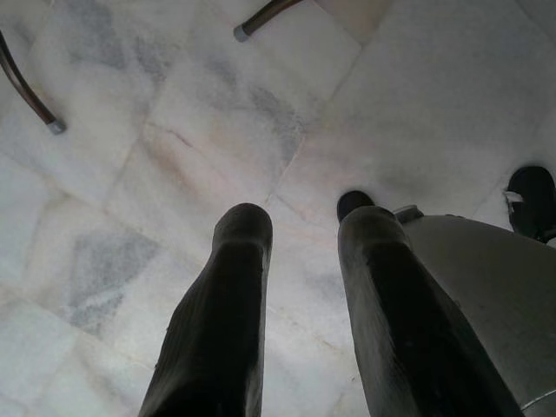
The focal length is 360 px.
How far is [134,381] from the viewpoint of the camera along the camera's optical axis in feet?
2.31

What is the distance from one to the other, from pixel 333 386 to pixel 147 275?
406 mm

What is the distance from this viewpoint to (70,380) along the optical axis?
72.0 centimetres

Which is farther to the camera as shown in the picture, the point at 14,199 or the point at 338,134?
the point at 14,199

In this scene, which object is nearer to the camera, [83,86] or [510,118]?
[510,118]

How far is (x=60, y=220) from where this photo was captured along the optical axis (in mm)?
683

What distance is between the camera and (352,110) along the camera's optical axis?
60.1cm

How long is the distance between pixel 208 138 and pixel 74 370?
1.792ft

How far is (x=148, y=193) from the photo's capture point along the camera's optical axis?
655 millimetres

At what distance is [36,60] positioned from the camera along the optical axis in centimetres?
67.1

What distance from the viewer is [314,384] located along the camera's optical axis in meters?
0.66

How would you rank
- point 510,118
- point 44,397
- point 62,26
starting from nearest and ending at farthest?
point 510,118, point 62,26, point 44,397

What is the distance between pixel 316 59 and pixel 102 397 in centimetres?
77.4

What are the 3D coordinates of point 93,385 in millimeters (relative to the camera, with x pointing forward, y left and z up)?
(715, 380, -361)

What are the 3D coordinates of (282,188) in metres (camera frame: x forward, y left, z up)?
(0.623, -0.004, 0.032)

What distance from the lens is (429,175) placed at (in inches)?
23.26

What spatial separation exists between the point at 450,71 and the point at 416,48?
67 millimetres

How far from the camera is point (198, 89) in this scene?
2.084 feet

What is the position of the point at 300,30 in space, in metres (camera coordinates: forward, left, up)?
(0.602, -0.033, 0.301)

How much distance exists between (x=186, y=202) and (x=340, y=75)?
352 millimetres

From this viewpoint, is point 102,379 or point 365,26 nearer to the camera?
point 365,26

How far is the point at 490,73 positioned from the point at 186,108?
1.691 ft

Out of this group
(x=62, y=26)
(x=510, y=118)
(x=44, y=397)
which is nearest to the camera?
(x=510, y=118)
